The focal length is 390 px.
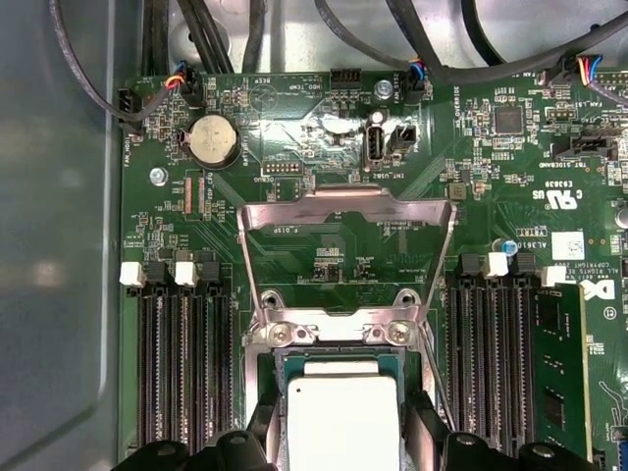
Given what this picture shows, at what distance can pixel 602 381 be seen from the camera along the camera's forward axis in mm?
155

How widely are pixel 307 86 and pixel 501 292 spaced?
0.115 metres

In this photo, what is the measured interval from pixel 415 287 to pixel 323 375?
0.051 m

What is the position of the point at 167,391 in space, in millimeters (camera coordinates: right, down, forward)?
(-58, 60, 155)

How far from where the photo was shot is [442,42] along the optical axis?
178 mm

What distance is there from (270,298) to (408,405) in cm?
6.6

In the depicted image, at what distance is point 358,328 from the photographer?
5.97 inches

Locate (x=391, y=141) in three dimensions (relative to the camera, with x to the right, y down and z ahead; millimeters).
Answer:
(33, -41, 161)

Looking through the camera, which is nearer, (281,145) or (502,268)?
(502,268)

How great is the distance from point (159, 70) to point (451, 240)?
0.153 metres

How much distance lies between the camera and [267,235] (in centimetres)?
16.1

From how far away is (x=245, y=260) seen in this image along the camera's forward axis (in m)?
0.146

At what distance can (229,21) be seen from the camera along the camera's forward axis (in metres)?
0.184

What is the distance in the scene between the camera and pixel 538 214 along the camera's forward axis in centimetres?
15.9

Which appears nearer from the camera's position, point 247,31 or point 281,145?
point 281,145

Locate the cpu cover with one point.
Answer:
[293,210]

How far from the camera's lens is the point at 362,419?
0.475ft

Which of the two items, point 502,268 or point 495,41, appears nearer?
point 502,268
